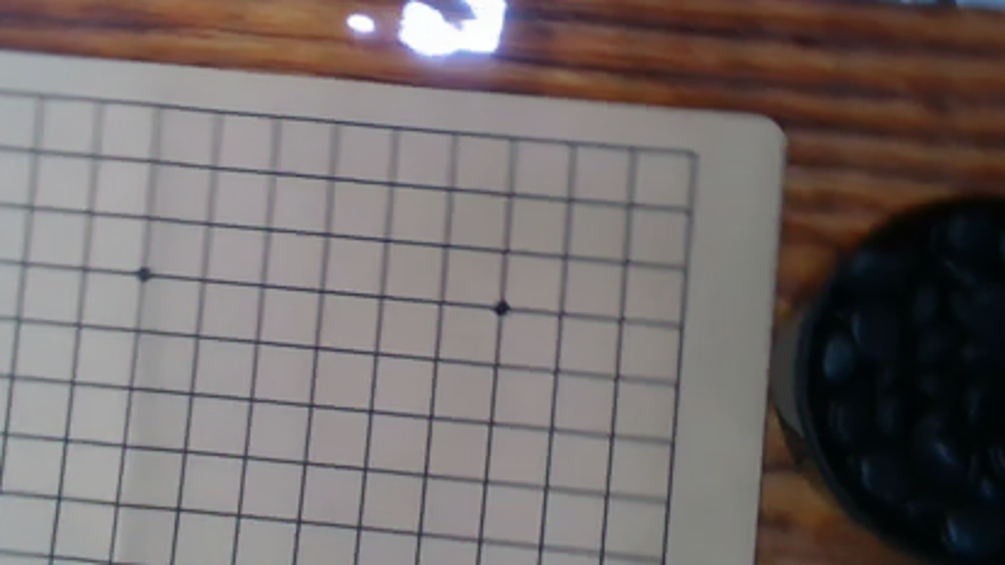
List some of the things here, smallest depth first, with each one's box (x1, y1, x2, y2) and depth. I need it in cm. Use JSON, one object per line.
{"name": "black Go stone", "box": [857, 451, 913, 504], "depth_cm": 37.9}
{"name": "black Go stone", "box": [830, 398, 871, 449], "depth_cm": 38.2}
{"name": "black Go stone", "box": [847, 252, 910, 296], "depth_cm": 38.2}
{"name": "black Go stone", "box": [850, 306, 903, 361], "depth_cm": 38.3}
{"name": "black Go stone", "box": [821, 332, 857, 383], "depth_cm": 38.4}
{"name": "black Go stone", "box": [910, 284, 942, 327], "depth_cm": 38.5}

